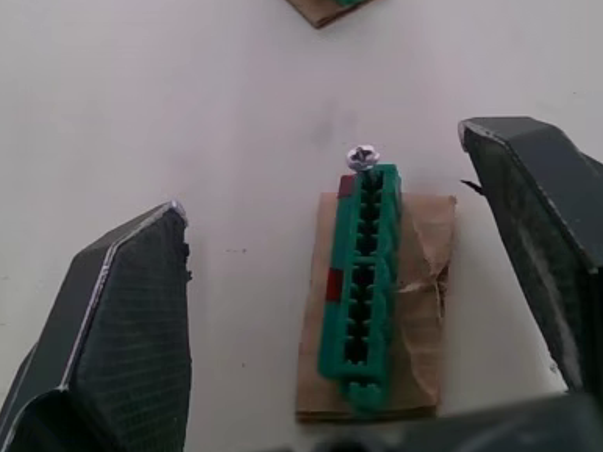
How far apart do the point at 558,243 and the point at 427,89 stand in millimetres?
81

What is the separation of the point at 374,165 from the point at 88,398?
6.7cm

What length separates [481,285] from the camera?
11.3 centimetres

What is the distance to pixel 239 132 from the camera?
139 mm

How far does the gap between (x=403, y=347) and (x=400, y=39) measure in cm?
8.1

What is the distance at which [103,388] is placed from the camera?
2.72 inches

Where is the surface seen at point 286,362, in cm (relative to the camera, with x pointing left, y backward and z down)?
(0.3, -10.9, 2.3)

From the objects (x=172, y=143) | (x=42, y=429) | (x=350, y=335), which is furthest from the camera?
(x=172, y=143)

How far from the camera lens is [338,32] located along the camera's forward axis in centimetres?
15.4

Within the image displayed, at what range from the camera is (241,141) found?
0.452 ft

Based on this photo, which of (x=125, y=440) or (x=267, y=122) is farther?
(x=267, y=122)

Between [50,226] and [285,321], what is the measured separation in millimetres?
64

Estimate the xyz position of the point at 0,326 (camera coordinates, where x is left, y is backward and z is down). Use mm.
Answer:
(67, -135, 22)

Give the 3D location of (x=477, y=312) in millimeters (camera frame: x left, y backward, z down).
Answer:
(-30, -111, 15)

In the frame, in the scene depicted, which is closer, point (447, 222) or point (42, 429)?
point (42, 429)

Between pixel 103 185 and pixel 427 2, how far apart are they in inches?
3.72

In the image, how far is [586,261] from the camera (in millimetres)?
64

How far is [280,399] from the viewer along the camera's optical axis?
0.348 ft

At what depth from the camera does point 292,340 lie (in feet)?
0.36

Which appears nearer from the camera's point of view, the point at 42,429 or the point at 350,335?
the point at 42,429

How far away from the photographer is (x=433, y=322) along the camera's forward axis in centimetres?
10.8

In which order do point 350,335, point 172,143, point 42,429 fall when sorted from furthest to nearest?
point 172,143 → point 350,335 → point 42,429
